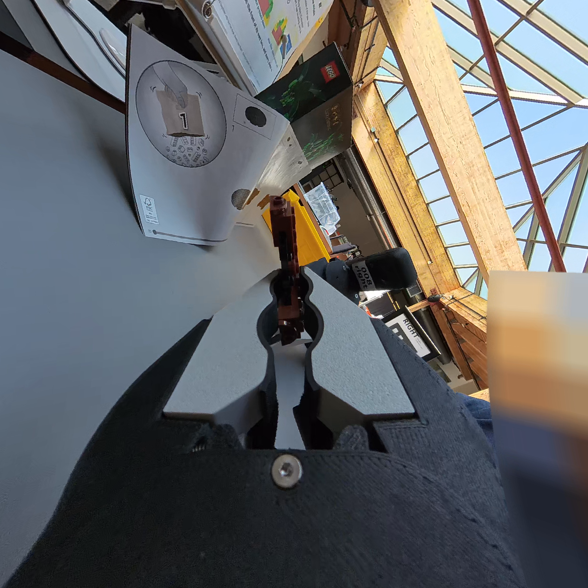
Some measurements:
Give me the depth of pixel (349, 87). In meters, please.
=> 0.343 meters
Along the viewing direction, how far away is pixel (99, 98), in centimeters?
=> 27.3 centimeters
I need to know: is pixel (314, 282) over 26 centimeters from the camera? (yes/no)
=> no
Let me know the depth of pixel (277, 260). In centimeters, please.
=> 63.7 centimeters
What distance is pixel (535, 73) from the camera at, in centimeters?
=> 477.1 centimeters
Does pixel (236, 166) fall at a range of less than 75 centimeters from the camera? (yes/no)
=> yes
